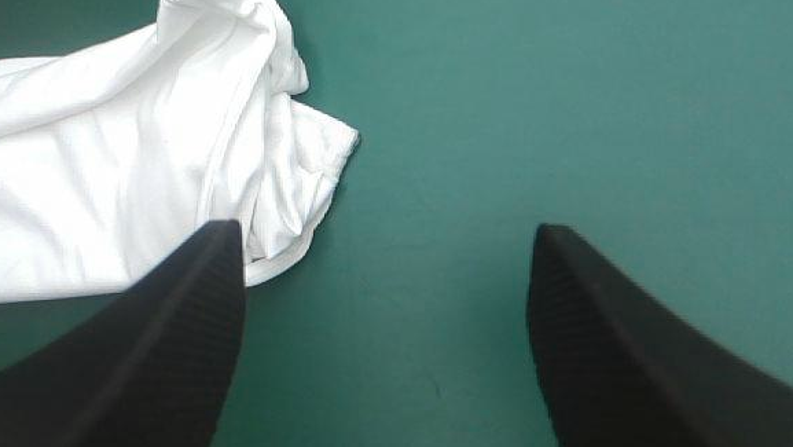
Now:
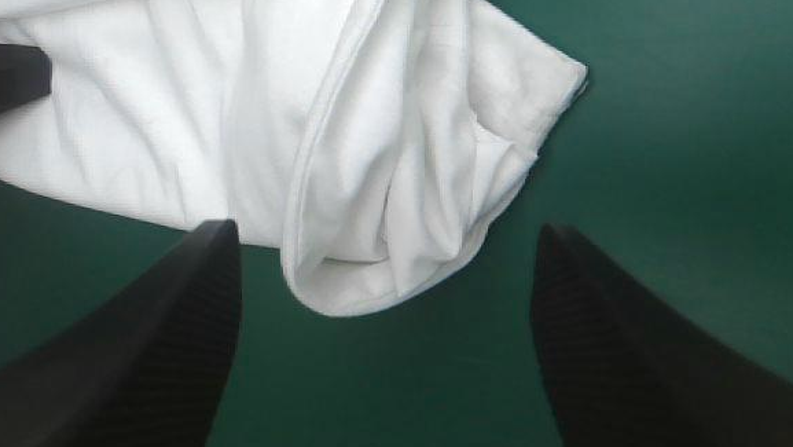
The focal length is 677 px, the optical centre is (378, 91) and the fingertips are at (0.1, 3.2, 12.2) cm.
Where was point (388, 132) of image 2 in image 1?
[257, 163]
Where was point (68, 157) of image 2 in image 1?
out of view
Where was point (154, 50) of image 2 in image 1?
[59, 162]
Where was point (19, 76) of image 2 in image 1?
out of view
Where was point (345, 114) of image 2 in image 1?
[231, 154]
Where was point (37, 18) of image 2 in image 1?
out of view
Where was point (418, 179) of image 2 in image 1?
[273, 193]
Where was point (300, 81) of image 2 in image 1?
[195, 147]
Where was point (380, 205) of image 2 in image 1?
[251, 210]
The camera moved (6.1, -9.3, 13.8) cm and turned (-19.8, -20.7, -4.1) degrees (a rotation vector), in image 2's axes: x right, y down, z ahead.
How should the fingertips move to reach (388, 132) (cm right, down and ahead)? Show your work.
Match in image 1: (257, 163)
Lens distortion: small
With the camera's turn undone = (257, 163) rotated by (19.8, 20.7, 4.1) degrees = (510, -77)
Shift in y = -77 - 132 = -209 px
Pixels from centre = -77 - 91 = -168 px
Depth = (focal length × move down - pixels from centre × move ahead) / shift = (677 × (-9.3) - (-168) × 13.8) / (-209) = (-6296.1 - (-2318.4)) / (-209) = -3977.7 / (-209) = 19.0 cm
Right of the camera = (x - centre x) × depth / focal length = (388 - 378) × 19.0 / 677 = 0.3 cm
Down from the camera = (y - centre y) × depth / focal length = (132 - 91) × 19.0 / 677 = 1.2 cm
Offset = (right, down, depth) - fingertips = (0.3, 1.2, 19.0) - (0.1, 3.2, 12.2) = (0.2, -2.0, 6.8) cm
Between the fingers? no
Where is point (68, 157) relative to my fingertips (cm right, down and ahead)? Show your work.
Match in image 1: out of view, so can't triangulate
Depth by eye ≈ 31.4 cm
Right of the camera = (x - centre x) × depth / focal length = (68 - 378) × 31.4 / 677 = -14.4 cm
Down from the camera = (y - centre y) × depth / focal length = (157 - 91) × 31.4 / 677 = 3.1 cm
Offset = (right, down, depth) - fingertips = (-14.4, 3.1, 31.4) - (0.1, 3.2, 12.2) = (-14.5, -0.1, 19.2) cm
Between the fingers? no
